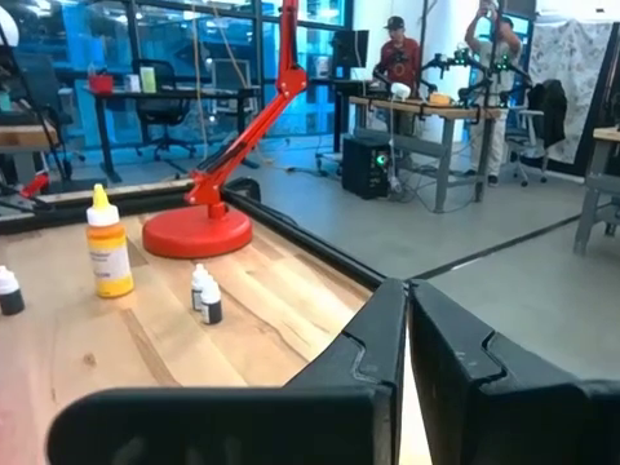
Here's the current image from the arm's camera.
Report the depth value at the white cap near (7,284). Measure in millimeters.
Roughly 401 millimeters from the viewpoint.

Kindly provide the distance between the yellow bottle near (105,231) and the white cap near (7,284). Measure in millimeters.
Approximately 97 millimeters.

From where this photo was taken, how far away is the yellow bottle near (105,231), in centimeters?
Somewhere near 42.6 centimeters.

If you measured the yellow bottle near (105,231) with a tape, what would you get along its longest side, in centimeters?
Maybe 11.8 centimeters.

